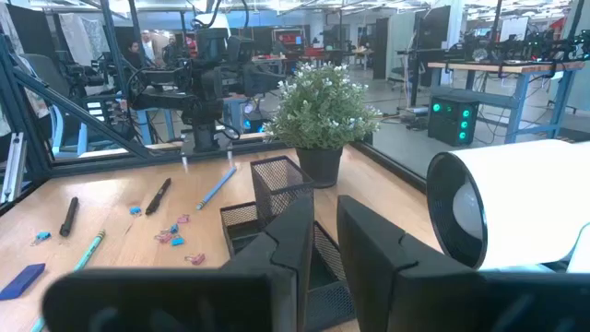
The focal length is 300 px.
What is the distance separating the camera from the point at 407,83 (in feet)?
12.234

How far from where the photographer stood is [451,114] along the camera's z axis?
304.1cm

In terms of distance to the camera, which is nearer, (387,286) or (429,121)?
(387,286)

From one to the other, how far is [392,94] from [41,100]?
3.990 meters

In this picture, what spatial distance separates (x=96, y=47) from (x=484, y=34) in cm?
400.8

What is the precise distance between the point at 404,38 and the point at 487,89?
124.0 cm

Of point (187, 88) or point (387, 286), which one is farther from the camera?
point (187, 88)

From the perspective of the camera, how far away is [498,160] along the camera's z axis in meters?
0.233

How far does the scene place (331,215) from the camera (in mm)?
457

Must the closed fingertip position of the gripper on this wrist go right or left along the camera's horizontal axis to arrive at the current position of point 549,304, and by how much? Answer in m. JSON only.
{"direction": "right", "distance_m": 0.019}

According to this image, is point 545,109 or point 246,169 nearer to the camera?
point 246,169

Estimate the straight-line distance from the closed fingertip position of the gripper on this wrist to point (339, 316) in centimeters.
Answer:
20.8

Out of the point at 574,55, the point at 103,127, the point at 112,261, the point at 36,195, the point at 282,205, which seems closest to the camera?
the point at 282,205

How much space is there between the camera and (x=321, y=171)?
1.721 ft

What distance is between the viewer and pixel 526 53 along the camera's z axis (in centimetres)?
253.6

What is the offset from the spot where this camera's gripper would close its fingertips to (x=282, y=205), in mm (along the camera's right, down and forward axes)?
(-23, 27, 238)

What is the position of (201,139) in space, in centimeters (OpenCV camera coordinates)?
(-22.4, -6.5, 72.7)

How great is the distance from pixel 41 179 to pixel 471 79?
11.684 ft

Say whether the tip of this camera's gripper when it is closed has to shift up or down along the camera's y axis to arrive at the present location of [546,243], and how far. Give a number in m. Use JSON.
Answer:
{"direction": "down", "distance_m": 0.038}

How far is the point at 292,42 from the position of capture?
4133mm

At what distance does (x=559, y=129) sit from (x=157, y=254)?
3726mm

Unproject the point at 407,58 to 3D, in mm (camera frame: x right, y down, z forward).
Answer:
(1397, -1323, 3652)

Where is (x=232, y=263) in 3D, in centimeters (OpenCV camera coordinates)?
(-1.2, 2.0, 6.1)

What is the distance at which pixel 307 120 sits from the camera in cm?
44.8

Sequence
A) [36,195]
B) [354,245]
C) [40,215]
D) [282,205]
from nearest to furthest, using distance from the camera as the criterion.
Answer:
[354,245]
[282,205]
[40,215]
[36,195]

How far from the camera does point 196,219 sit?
1.542 ft

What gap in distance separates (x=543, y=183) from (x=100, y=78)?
2712mm
